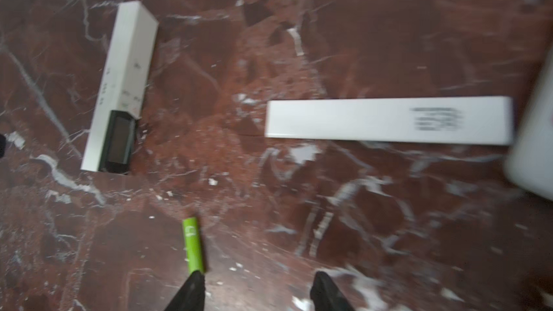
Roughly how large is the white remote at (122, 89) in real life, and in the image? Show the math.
Physical span ≈ 15.3 cm
Opposite edges: (103, 171), (142, 4)
Span in the image = √((142 − 103)² + (171 − 4)²) = 171 px
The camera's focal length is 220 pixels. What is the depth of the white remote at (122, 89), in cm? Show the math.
Depth = focal length × physical span / span in the image = 220 × 15.3 / 171 = 19.7 cm
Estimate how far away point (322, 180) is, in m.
0.16
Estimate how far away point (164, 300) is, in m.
0.18
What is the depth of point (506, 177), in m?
0.13
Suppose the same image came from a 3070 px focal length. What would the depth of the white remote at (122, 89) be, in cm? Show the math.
Depth = focal length × physical span / span in the image = 3070 × 15.3 / 171 = 274.7 cm
